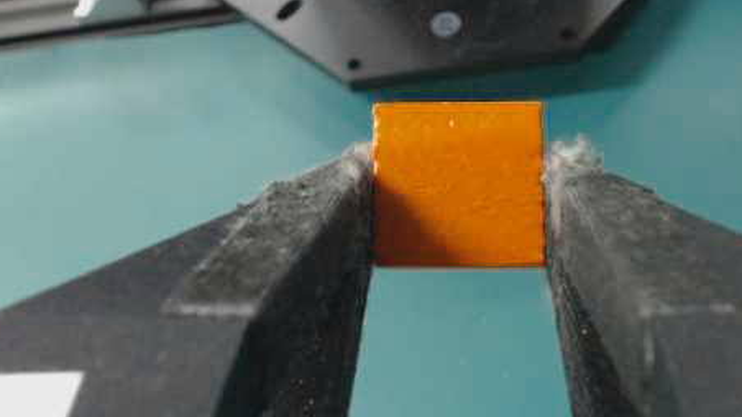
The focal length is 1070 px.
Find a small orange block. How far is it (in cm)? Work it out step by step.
Position in the image: (460, 197)
Edge pixels: (459, 104), (459, 265)
Size in pixels = 265 - 104 = 161 px
Actual size ≈ 2.4 cm
Distance = focal length · actual size / size in pixels = 1070 · 2.4 / 161 = 16.0 cm
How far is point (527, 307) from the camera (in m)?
0.312
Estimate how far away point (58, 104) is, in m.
0.379
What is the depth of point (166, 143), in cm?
36.3
